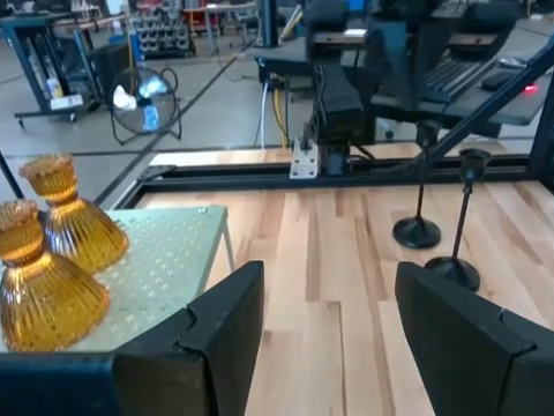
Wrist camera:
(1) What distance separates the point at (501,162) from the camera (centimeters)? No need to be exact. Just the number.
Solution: 67
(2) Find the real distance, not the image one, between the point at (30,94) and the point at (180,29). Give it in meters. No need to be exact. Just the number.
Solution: 2.04
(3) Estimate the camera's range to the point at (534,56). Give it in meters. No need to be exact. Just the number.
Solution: 0.55
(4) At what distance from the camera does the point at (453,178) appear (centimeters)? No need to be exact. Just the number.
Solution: 65
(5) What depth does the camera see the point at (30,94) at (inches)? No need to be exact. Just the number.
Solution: 188
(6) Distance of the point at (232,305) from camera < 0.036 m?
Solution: No.
